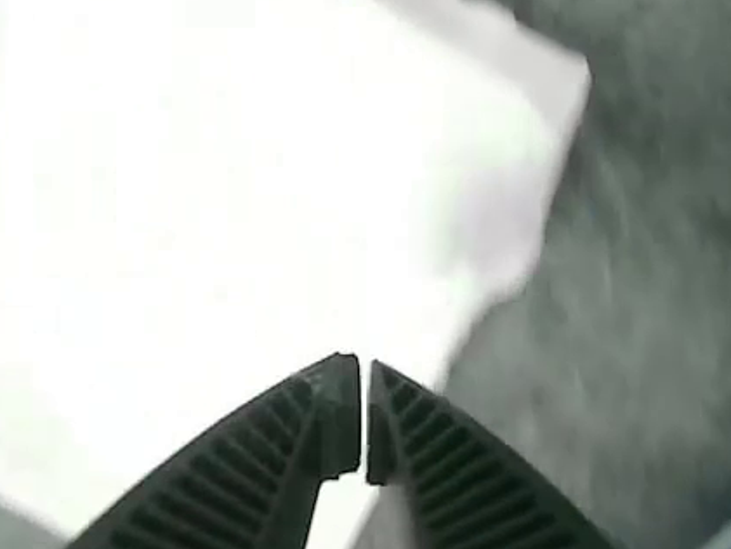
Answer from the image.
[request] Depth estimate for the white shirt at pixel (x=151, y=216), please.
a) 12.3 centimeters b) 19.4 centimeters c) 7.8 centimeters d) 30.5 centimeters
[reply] b
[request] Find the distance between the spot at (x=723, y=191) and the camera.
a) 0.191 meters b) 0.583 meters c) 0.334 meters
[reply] a
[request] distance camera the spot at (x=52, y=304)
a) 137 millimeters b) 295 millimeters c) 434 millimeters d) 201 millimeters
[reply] d
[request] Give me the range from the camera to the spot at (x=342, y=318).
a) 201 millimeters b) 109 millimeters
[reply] a
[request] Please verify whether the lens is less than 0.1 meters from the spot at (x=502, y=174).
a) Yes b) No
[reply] b
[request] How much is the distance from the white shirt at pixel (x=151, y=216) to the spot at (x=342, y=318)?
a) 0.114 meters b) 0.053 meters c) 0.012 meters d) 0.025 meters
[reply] b
